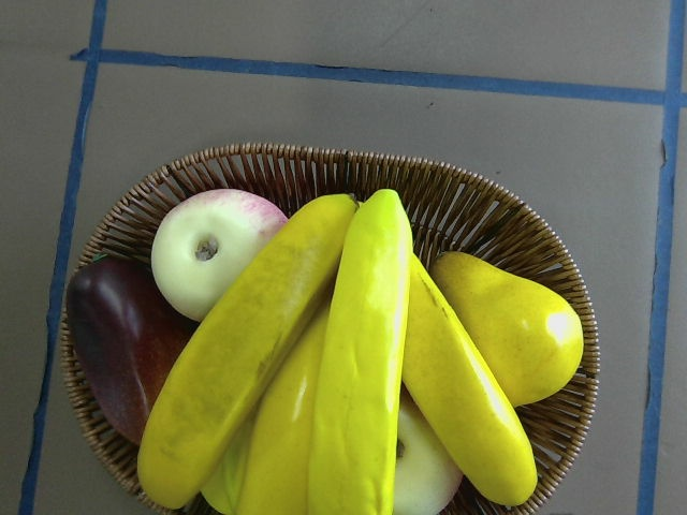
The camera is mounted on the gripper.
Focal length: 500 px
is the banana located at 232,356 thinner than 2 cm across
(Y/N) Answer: N
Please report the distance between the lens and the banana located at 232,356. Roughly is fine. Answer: 23 cm
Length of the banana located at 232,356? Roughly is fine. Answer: 17 cm
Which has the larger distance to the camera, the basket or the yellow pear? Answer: the basket
